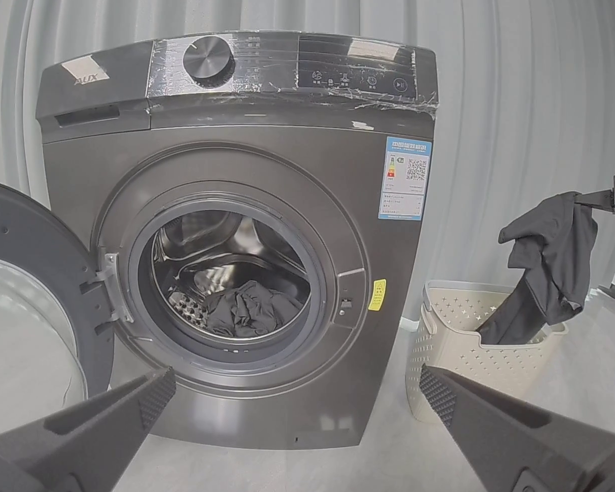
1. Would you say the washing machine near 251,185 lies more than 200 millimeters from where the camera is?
yep
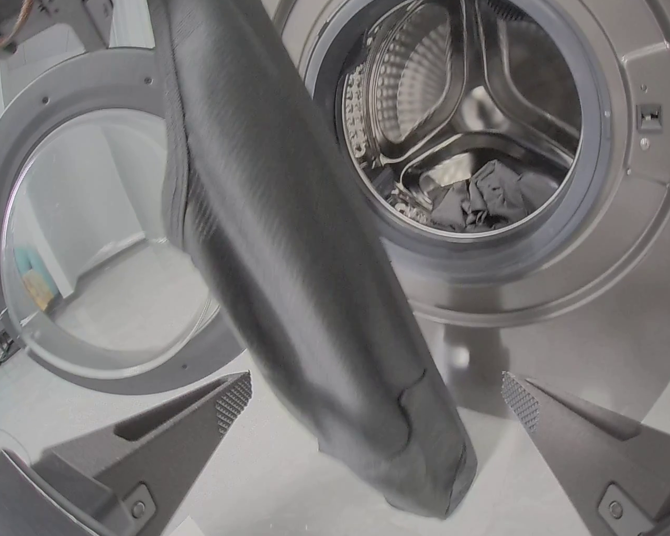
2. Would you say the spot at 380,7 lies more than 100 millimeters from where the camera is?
yep
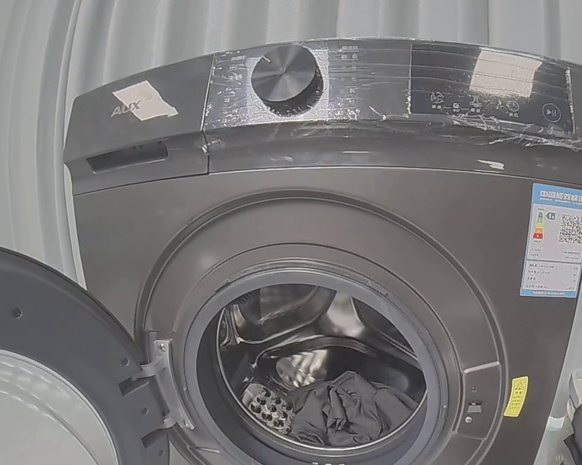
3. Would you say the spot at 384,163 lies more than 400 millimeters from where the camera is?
nope
